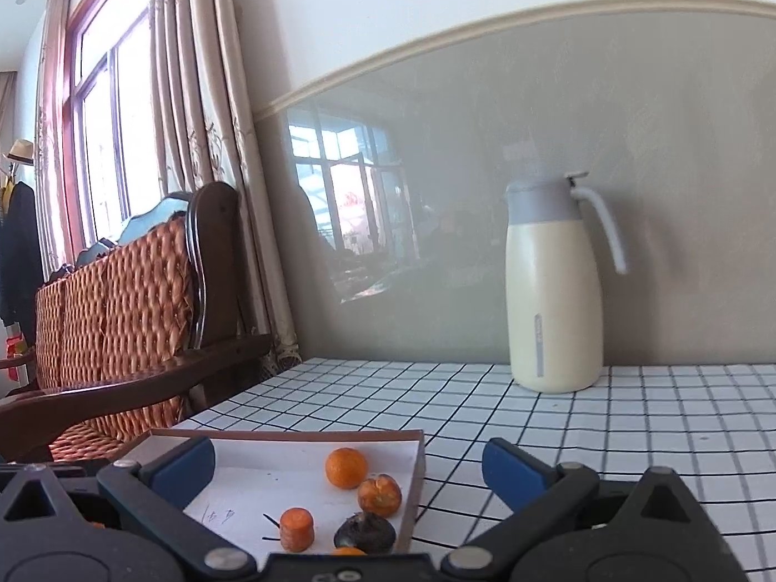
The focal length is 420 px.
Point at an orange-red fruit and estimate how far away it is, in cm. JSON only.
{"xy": [346, 465], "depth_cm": 37.0}
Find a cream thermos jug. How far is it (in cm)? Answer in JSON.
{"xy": [552, 287], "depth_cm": 46.3}
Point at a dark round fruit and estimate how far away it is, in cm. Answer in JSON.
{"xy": [370, 533], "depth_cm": 27.4}
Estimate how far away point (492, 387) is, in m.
0.558
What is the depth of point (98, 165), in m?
1.594
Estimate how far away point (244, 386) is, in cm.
84.8
